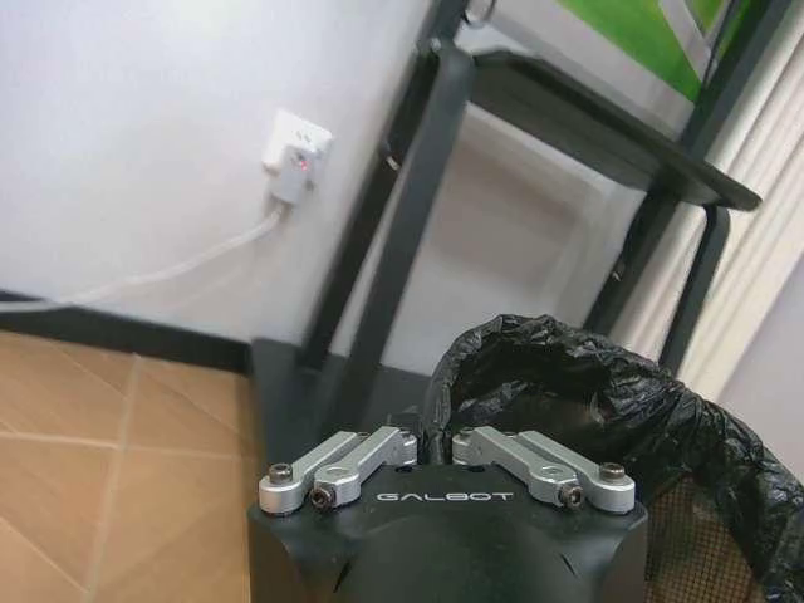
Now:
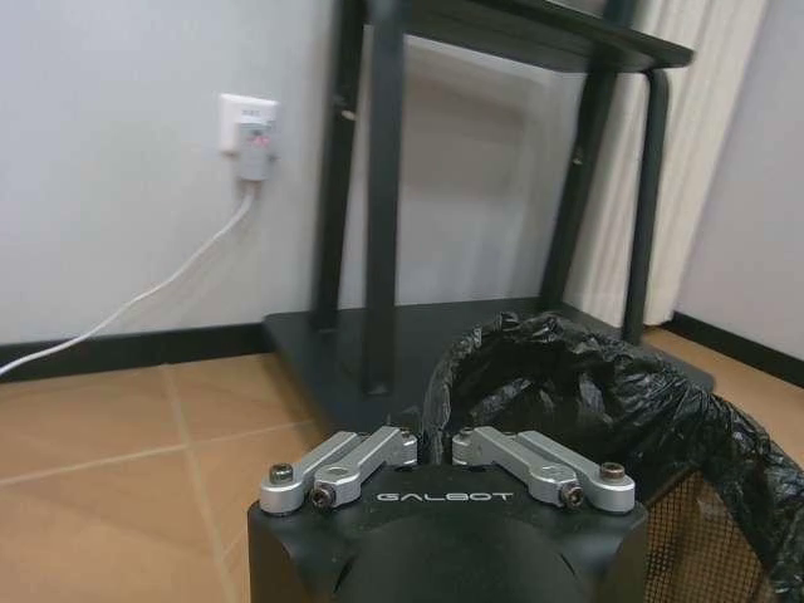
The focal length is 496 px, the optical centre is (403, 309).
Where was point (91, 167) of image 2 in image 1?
[131, 143]
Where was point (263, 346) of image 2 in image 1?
[242, 367]
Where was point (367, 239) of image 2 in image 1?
[370, 289]
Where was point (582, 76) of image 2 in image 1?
[641, 194]
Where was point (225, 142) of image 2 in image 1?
[270, 157]
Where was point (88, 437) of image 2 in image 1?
[23, 406]
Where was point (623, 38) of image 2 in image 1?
[692, 166]
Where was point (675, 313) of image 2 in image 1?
hidden
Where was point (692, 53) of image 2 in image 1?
[760, 200]
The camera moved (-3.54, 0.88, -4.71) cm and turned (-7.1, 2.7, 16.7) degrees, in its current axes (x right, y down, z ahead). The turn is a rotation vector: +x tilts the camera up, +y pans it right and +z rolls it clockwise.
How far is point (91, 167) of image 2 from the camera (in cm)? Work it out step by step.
Match in image 1: (131, 143)
Lens distortion: small
With the camera's turn undone = (131, 143) rotated by (7.1, -2.7, -16.7) degrees = (39, 163)
Disparity in x = 39 - 91 = -52 px
Pixels from centre = 39 - 403 = -364 px
Depth = (focal length * move right - pixels from centre * move ahead) / disparity = (496 * (-3.54) - (-364) * (-4.71)) / (-52) = (-1755.84 - 1714.44) / (-52) = -3470.28 / (-52) = 66.7 cm
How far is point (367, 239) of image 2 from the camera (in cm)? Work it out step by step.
Match in image 1: (370, 289)
Lens distortion: small
With the camera's turn undone = (370, 289) rotated by (7.1, -2.7, -16.7) degrees = (333, 241)
Disparity in x = 333 - 367 = -34 px
Pixels from centre = 333 - 403 = -70 px
Depth = (focal length * move right - pixels from centre * move ahead) / disparity = (496 * (-3.54) - (-70) * (-4.71)) / (-34) = (-1755.84 - 329.7) / (-34) = -2085.54 / (-34) = 61.3 cm
